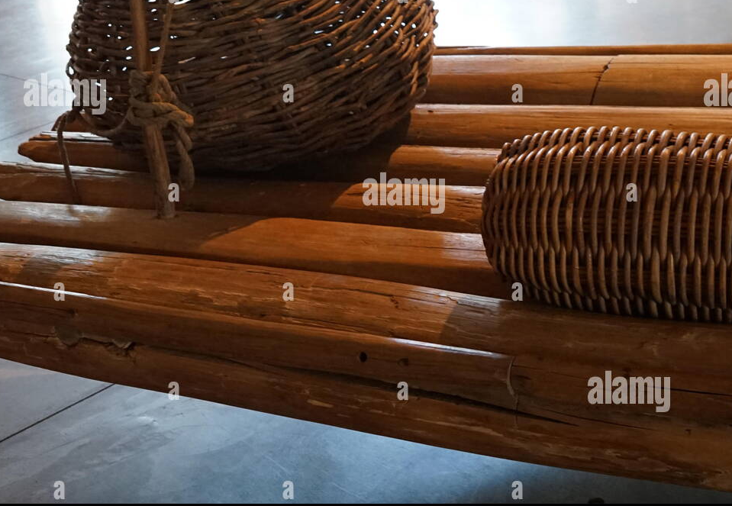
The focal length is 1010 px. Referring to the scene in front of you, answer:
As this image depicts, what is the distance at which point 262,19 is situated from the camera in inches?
66.8

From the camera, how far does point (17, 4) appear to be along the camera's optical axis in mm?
5875

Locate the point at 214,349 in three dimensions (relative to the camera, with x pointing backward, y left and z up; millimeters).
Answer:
(-1560, 230, -148)

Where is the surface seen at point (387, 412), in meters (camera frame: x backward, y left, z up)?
(-1.44, -0.03, -0.23)

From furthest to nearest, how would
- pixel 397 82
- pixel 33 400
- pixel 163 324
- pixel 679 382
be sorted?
pixel 33 400 > pixel 397 82 > pixel 163 324 > pixel 679 382

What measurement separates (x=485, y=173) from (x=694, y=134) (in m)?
0.61

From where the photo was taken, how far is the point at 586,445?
131 centimetres

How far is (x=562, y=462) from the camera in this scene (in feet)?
4.40

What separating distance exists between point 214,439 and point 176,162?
2.11 ft

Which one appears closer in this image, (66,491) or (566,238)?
(566,238)

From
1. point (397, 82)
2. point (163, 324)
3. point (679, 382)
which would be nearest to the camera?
point (679, 382)

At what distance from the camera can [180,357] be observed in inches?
63.2

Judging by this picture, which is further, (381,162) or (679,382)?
(381,162)

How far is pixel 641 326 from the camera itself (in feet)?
4.35

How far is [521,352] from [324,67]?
0.68m

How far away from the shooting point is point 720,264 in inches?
49.5

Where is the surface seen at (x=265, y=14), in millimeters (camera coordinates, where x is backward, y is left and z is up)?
(-1710, 170, 402)

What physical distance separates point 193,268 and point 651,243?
2.48 ft

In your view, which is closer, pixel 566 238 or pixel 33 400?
pixel 566 238

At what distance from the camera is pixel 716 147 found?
1285mm

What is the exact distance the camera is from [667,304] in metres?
1.31

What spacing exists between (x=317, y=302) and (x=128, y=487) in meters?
0.78

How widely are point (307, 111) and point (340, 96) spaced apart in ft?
0.24
